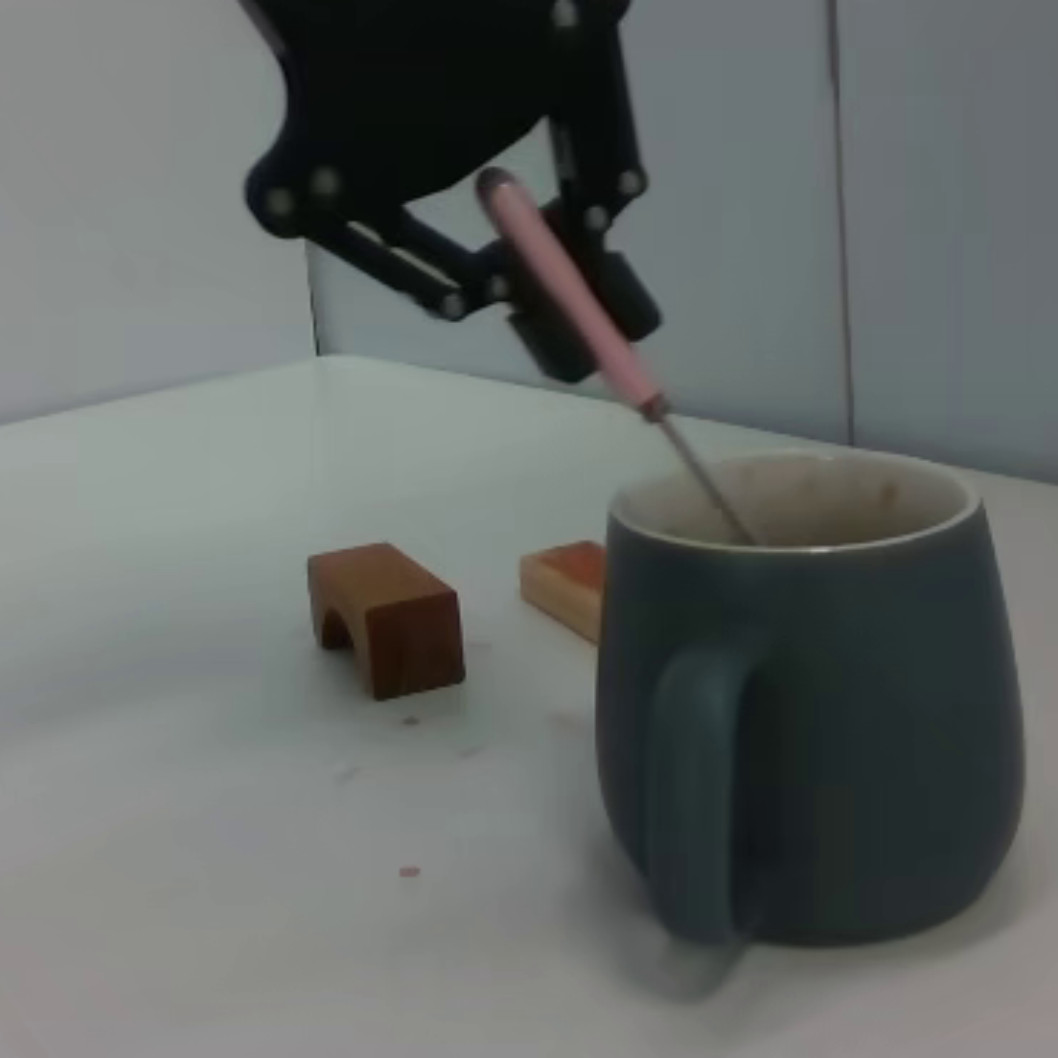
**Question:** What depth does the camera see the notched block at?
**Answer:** 51.4 cm

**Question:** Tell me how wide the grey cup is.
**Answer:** 8.7 cm

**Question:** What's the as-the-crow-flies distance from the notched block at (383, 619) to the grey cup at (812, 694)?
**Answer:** 18.5 cm

